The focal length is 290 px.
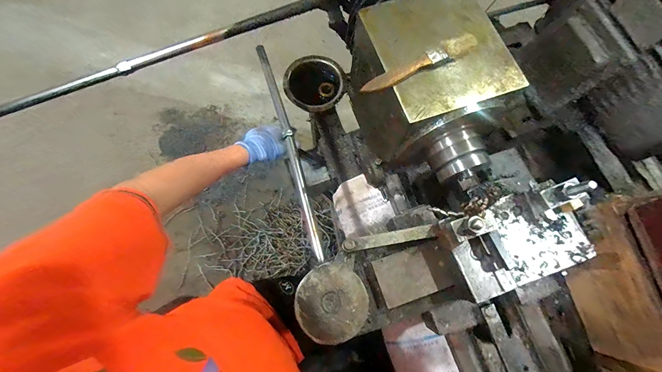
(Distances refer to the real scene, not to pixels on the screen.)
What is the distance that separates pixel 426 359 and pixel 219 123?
4.627 ft

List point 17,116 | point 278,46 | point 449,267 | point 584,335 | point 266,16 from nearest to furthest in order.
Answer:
point 449,267 < point 266,16 < point 584,335 < point 17,116 < point 278,46

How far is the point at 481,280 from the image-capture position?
37.0 centimetres

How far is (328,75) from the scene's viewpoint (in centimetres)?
63.5

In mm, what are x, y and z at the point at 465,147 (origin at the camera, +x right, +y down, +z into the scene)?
(171, -49, 364)

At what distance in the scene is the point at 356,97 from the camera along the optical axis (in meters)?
0.609

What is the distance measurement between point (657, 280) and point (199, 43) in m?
0.774

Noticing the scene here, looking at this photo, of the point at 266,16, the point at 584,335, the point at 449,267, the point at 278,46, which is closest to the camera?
the point at 449,267

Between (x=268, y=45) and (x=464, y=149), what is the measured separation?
4.933ft

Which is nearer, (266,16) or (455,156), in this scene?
(455,156)

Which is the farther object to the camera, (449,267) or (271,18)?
(271,18)

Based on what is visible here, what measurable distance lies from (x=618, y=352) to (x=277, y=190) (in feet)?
3.875

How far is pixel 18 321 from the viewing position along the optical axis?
158mm

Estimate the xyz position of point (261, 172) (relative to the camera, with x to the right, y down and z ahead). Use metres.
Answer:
(-0.336, -0.064, 1.382)

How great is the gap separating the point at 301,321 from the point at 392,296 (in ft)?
0.427

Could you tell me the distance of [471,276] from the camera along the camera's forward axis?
37.1 centimetres

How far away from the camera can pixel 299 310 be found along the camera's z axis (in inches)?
15.10

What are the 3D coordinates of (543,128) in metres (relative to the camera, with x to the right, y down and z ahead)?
(0.405, -0.110, 0.546)

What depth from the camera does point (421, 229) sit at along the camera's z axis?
41.1 centimetres

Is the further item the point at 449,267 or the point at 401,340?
the point at 401,340

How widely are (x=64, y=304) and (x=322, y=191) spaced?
3.789 ft

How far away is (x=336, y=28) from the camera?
51.0cm

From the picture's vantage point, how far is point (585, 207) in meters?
0.421
